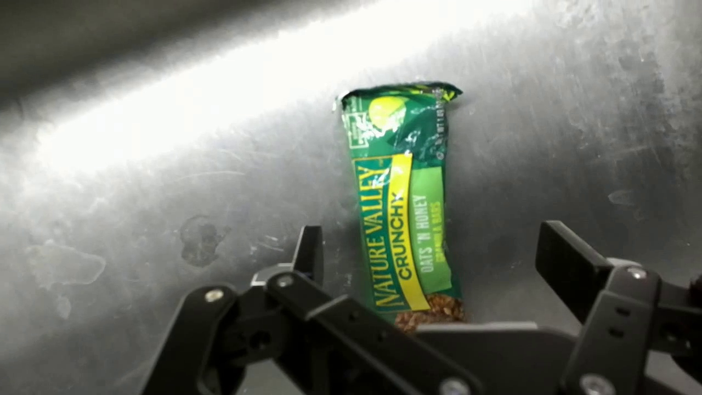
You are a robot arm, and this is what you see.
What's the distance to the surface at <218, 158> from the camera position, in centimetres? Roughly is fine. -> about 18 cm
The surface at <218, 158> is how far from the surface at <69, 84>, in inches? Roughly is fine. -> about 3 in
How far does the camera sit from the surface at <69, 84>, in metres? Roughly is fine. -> about 0.18 m
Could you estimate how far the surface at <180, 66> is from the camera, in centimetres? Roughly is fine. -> about 18 cm
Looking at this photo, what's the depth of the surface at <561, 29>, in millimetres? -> about 175 mm
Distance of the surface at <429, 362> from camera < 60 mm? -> no
